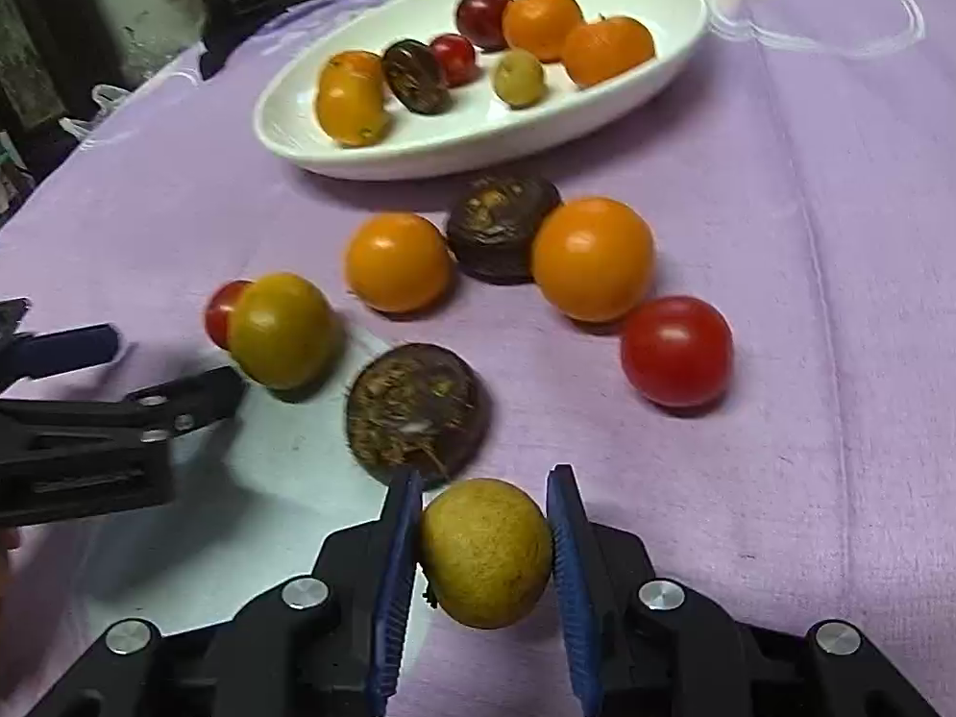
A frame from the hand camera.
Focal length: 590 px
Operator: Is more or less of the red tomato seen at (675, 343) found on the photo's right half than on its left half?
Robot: more
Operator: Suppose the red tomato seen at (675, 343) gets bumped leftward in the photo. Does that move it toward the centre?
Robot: yes
